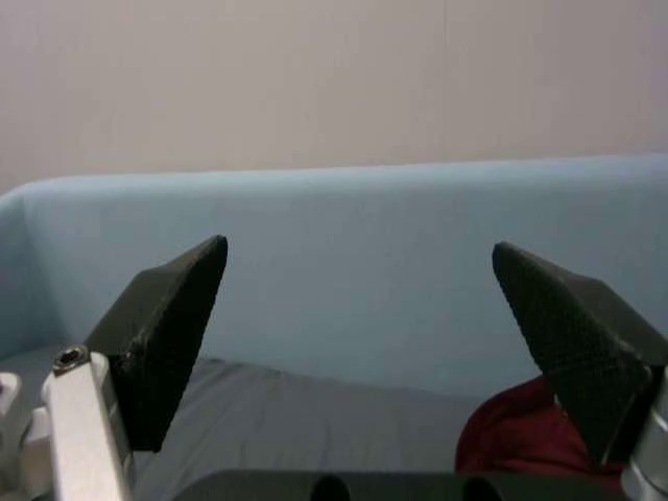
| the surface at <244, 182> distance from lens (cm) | 80.2 |
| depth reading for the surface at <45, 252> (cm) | 95.2 |
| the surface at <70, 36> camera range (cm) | 94.4 |
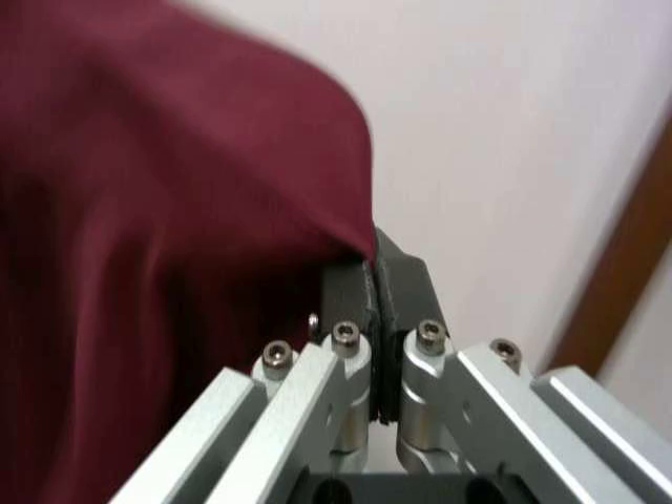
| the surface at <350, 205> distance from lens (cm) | 12.4 |
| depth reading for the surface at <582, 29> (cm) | 39.5 |
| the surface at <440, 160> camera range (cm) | 46.4 |
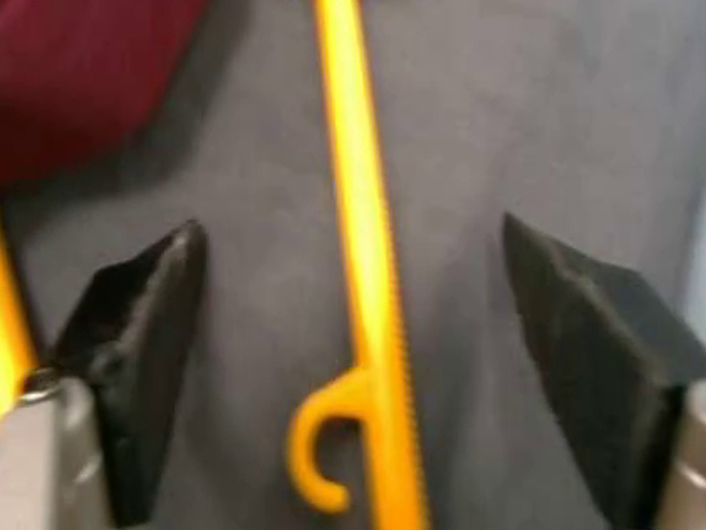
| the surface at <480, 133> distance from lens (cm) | 16.8 |
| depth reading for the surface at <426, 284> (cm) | 15.5 |
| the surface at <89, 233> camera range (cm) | 13.5 |
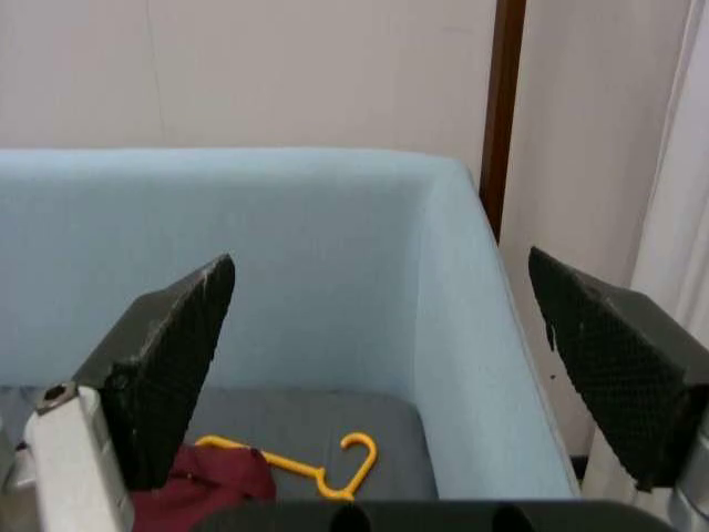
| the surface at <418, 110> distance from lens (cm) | 44.9 |
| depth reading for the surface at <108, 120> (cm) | 47.0 |
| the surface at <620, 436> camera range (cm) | 8.1 |
